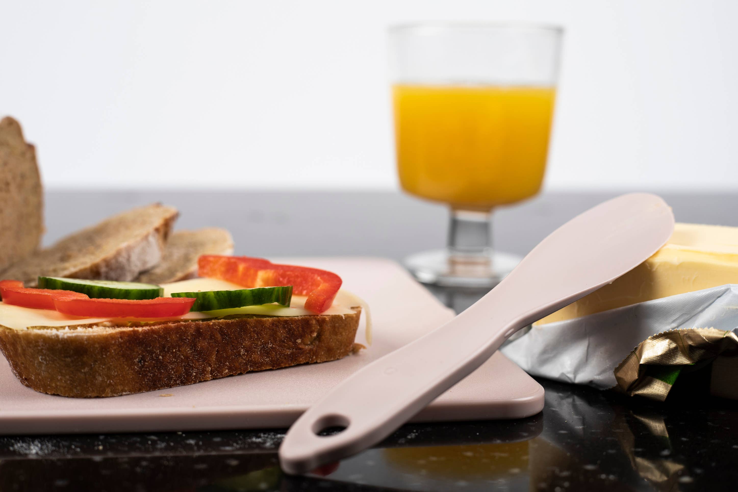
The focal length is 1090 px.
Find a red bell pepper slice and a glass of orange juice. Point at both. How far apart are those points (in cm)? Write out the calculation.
Red bell pepper slice: pixel (274, 276), depth ≈ 39.6 cm
Glass of orange juice: pixel (471, 132), depth ≈ 55.3 cm
Difference across the image ≈ 11.0 cm
Depth difference = 55.3 − 39.6 = 15.7 cm
Total distance = √(difference across the image² + depth difference²) = √(11.0² + 15.7²) = 19.2 cm
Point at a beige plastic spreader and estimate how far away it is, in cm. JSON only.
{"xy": [480, 329], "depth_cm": 33.2}
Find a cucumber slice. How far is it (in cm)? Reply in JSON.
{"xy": [102, 288], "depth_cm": 37.3}
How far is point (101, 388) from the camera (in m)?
0.351
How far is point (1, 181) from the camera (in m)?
0.514
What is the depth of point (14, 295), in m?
0.379
